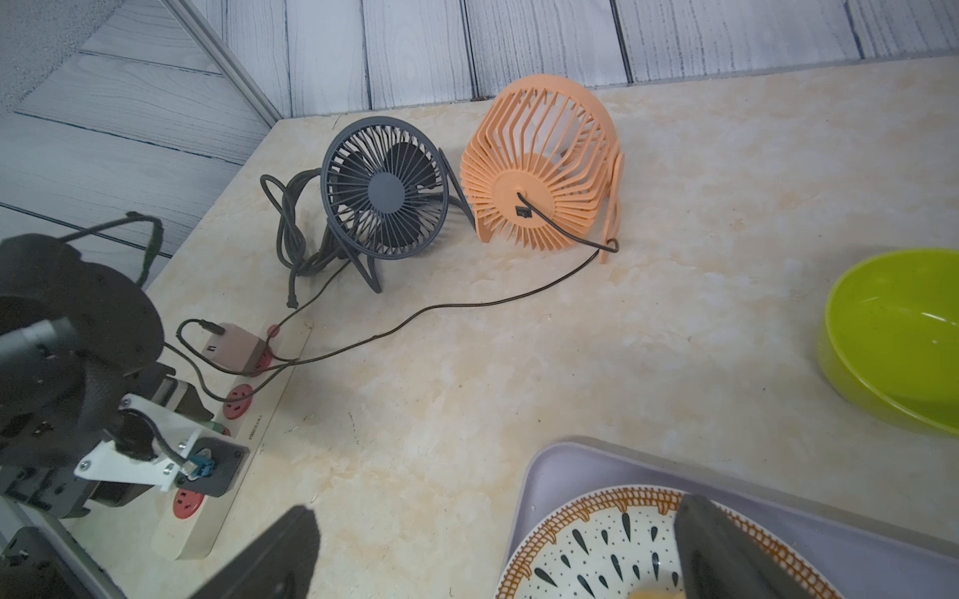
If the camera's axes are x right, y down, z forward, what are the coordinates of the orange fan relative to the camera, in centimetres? (6.0, -13.4, 28.9)
